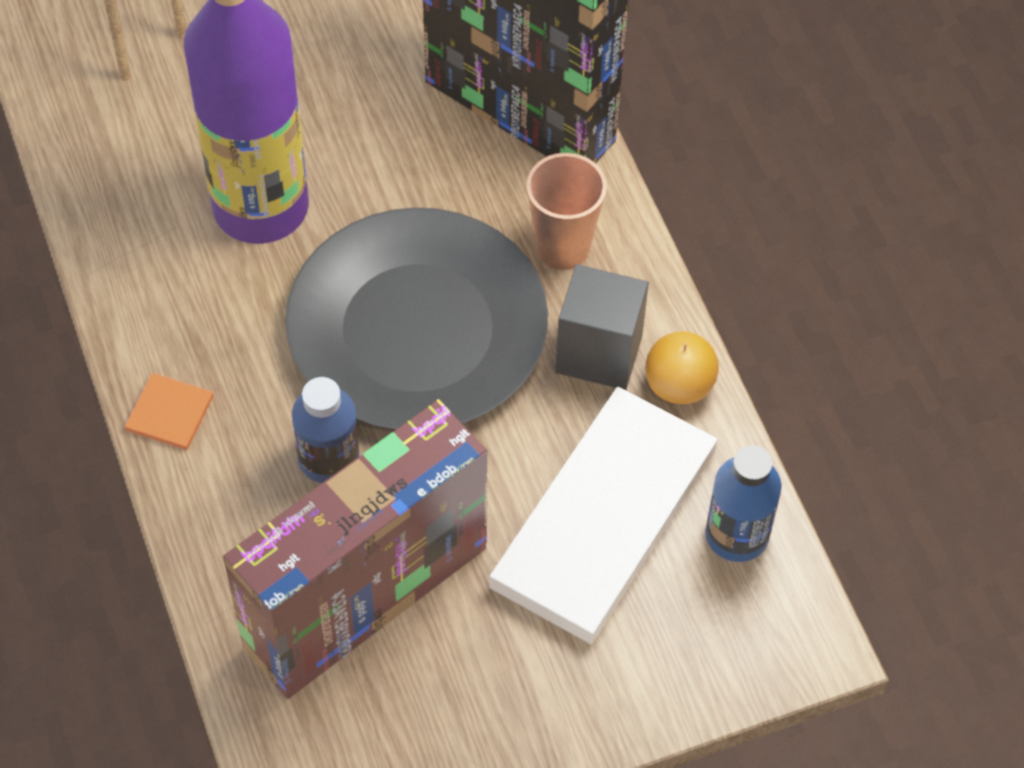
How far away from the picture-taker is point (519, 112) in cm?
208.0

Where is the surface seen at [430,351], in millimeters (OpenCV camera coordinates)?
(-71, -28, 1996)

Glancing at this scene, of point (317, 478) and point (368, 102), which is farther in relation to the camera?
point (368, 102)

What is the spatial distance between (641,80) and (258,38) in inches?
53.93

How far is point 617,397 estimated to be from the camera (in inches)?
76.86

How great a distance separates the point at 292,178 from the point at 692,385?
15.50 inches

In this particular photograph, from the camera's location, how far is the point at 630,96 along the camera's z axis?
313.6 centimetres

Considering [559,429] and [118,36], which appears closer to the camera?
[559,429]

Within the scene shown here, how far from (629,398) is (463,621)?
243 millimetres

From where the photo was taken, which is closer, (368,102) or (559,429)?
(559,429)

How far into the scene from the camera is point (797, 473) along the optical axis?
2.844 metres

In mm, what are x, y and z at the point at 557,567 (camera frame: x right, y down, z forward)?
(37, 150, 1871)

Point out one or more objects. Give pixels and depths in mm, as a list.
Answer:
- tile (169, 411): 1959 mm
- box (601, 326): 1909 mm

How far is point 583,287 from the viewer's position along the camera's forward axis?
1.929 m

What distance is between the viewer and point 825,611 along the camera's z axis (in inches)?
74.01

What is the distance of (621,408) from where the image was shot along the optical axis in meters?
1.947

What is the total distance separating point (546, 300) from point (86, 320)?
0.404m

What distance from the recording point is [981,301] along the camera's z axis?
2.975m
